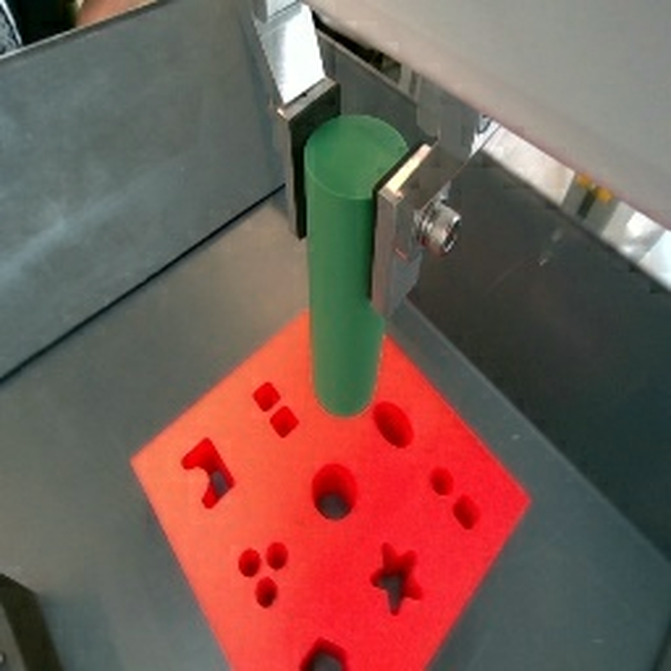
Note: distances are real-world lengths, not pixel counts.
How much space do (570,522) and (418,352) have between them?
0.605ft

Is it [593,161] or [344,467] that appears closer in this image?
[593,161]

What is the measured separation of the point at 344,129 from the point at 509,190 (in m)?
0.291

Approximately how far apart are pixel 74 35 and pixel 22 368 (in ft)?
0.881

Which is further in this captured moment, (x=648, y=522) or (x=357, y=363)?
(x=648, y=522)

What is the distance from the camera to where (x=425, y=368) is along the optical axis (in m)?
0.438

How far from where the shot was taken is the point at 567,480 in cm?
38.8

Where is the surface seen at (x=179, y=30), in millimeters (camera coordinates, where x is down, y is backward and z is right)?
(-273, -482, -177)

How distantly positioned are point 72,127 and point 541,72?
49.5 centimetres

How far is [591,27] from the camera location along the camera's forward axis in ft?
0.192

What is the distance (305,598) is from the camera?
28.5cm

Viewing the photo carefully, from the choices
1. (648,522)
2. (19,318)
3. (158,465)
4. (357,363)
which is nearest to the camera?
(357,363)

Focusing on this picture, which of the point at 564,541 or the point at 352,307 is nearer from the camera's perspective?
the point at 352,307

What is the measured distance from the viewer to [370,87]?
44.1cm

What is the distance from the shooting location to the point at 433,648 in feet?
0.901

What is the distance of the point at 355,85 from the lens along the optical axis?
1.494 ft

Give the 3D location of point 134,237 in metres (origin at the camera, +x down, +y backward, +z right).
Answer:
(-0.083, -0.459, -0.218)

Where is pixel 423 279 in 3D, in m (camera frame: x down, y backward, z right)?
(-0.047, -0.454, 0.106)

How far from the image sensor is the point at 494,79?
2.76 inches

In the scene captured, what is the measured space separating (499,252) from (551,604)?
0.234 metres

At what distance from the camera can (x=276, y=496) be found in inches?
12.48

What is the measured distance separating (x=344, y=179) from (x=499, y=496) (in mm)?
281

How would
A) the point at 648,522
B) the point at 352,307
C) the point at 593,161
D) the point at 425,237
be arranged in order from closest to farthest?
1. the point at 593,161
2. the point at 425,237
3. the point at 352,307
4. the point at 648,522
